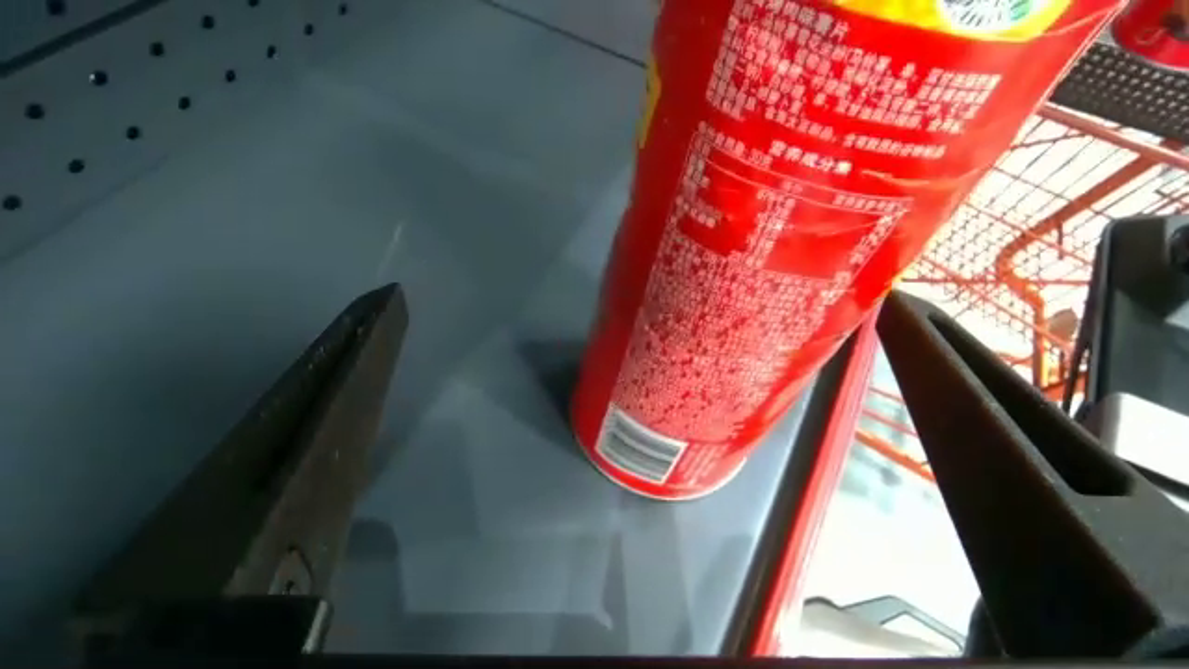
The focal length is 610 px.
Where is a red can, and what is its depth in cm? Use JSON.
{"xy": [836, 110], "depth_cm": 8.6}
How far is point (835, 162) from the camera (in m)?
0.092
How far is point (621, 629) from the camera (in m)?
0.180
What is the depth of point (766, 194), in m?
0.100
